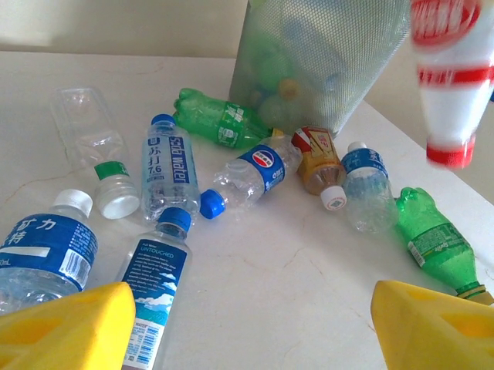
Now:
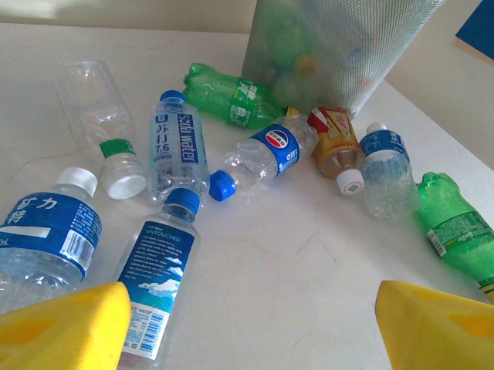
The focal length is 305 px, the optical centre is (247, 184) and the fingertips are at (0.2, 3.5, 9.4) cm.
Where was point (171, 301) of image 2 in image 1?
[166, 315]
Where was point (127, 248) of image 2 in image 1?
[123, 265]
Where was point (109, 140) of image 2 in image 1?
[103, 163]
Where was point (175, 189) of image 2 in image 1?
[167, 208]
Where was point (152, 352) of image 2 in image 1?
[148, 364]
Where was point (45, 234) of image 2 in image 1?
[45, 254]
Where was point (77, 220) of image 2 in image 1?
[75, 239]
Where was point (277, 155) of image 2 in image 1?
[264, 174]
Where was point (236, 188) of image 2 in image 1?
[225, 206]
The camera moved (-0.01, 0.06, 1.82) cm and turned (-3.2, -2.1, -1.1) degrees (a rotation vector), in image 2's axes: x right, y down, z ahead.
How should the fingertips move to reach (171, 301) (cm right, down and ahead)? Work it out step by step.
Match in image 1: (166, 315)
Lens distortion: small
With the camera's turn undone = (166, 315) rotated by (3.2, 2.1, 1.1) degrees = (177, 293)
Disparity in y = 293 - 301 = -8 px, too small to triangulate
Depth ≈ 20.3 cm
Right of the camera = (x - centre x) × depth / focal length = (171 - 247) × 20.3 / 305 = -5.1 cm
Down from the camera = (y - centre y) × depth / focal length = (301 - 184) × 20.3 / 305 = 7.8 cm
From the fingertips = (right, down, depth) - fingertips = (-5.1, 7.8, 20.3) - (0.2, 3.5, 9.4) = (-5.3, 4.3, 10.9) cm
Is that point where the fingertips would close? no
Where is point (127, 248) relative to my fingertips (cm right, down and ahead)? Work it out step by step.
Match in image 1: (123, 265)
Lens distortion: small
With the camera's turn undone = (123, 265) rotated by (3.2, 2.1, 1.1) degrees = (136, 244)
Disparity in x = 136 - 127 = 9 px, too small to triangulate
Depth ≈ 23.0 cm
Right of the camera = (x - centre x) × depth / focal length = (127 - 247) × 23.0 / 305 = -9.0 cm
Down from the camera = (y - centre y) × depth / focal length = (248 - 184) × 23.0 / 305 = 4.8 cm
From the fingertips = (right, down, depth) - fingertips = (-9.0, 4.8, 23.0) - (0.2, 3.5, 9.4) = (-9.2, 1.3, 13.6) cm
Is that point where the fingertips would close? no
